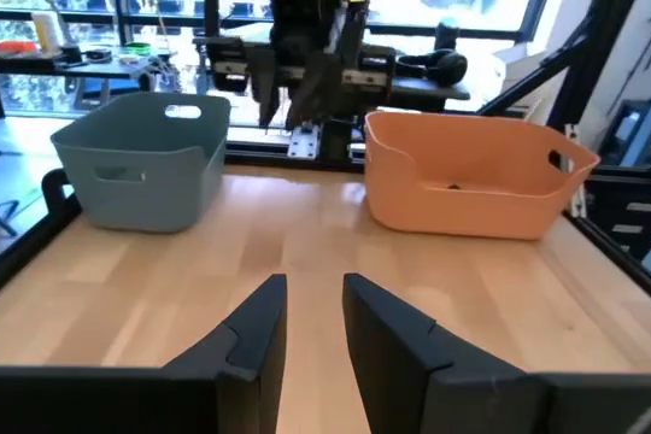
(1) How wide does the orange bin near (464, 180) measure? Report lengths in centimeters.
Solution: 26.1
